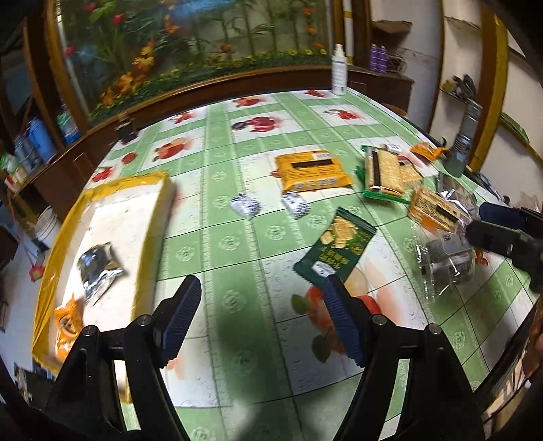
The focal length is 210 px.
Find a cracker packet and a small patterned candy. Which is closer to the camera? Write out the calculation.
Cracker packet: at (336, 251), depth ~ 19.5 cm
Small patterned candy: at (297, 206), depth ~ 23.4 cm
Depths: 19.5 < 23.4
Closer to the camera: cracker packet
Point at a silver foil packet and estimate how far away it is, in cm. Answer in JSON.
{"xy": [98, 268], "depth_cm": 19.3}
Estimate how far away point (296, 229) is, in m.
0.23
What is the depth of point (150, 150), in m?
0.43
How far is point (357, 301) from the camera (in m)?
0.09
